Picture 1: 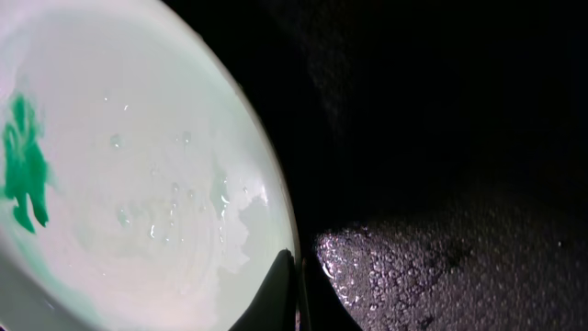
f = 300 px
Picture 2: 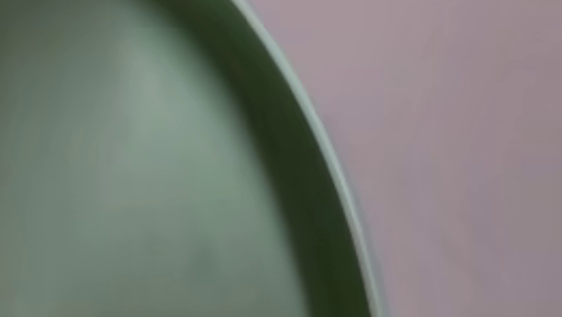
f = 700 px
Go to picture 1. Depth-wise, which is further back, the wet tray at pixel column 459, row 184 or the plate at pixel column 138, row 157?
Looks like the plate.
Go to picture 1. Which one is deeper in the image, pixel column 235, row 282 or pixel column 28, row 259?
Looks like pixel column 28, row 259.
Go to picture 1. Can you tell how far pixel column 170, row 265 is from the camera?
Roughly 126 millimetres.
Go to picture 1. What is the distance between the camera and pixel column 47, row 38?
About 115 millimetres from the camera.
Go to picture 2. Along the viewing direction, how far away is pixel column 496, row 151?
I'd say 463 millimetres.
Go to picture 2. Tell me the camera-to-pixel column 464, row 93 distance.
Depth: 462 millimetres.
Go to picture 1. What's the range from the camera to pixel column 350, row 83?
Depth: 90 millimetres.
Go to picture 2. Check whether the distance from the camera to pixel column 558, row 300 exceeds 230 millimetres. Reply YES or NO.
YES.
